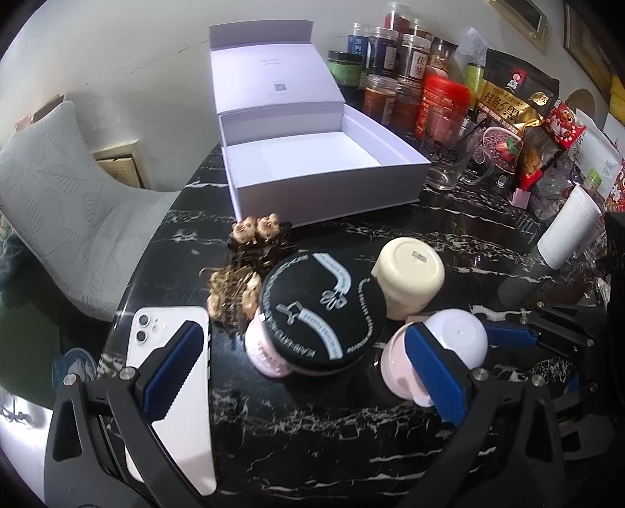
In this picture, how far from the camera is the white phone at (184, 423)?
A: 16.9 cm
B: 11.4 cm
B: 11.4 cm
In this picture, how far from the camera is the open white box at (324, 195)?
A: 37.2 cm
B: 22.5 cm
B: 22.5 cm
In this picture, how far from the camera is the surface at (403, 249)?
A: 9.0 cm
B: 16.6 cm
B: 16.6 cm
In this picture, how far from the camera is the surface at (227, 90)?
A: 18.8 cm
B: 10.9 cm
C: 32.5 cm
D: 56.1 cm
C: 32.5 cm
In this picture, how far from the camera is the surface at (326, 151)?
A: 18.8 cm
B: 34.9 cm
B: 34.9 cm
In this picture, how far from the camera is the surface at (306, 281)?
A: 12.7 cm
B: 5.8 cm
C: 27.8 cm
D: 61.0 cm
A: 12.7 cm
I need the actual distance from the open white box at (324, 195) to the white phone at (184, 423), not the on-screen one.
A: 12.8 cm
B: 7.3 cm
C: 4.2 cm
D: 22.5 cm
D: 22.5 cm
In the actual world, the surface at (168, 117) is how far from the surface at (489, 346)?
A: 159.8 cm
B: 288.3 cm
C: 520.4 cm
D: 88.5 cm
D: 88.5 cm
